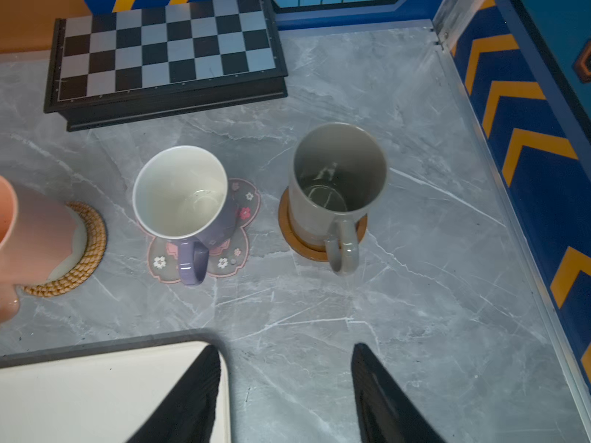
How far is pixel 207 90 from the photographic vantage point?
0.329 metres

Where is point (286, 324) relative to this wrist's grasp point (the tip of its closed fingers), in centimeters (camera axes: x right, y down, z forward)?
(-0.5, 5.9, 18.5)

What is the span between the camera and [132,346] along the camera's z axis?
26.6 cm

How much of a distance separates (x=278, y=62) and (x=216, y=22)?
0.117 metres

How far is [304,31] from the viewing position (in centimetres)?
40.6

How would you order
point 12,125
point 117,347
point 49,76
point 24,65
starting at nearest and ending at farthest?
point 117,347
point 49,76
point 12,125
point 24,65

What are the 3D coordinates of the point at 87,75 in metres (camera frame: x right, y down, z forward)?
(-0.279, -0.183, 0.316)

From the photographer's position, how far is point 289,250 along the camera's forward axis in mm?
304

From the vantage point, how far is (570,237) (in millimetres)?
325

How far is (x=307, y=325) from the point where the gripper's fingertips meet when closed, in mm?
197

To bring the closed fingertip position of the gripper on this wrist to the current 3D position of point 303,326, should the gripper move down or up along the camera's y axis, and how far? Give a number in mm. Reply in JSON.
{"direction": "down", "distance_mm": 61}

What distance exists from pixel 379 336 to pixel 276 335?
0.374 feet

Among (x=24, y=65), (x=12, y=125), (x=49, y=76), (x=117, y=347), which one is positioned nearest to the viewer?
(x=117, y=347)

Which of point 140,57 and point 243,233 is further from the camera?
point 140,57

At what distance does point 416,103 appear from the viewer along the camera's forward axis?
375 mm

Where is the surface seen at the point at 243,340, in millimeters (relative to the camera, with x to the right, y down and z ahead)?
(-57, 121, 274)

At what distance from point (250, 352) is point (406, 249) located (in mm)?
213

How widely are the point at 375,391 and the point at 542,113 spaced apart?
1.430ft

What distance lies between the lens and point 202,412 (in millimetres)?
77

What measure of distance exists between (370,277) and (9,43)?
652mm

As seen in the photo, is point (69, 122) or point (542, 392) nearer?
point (542, 392)

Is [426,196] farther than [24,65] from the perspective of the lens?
No

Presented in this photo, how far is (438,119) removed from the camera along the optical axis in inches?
14.49

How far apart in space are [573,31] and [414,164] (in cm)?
21.0

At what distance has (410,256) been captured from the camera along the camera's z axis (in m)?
0.310

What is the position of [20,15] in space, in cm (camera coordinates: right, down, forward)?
(-41.4, -29.1, 34.8)

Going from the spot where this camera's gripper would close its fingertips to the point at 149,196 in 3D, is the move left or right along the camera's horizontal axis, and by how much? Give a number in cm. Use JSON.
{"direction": "left", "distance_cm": 13.8}
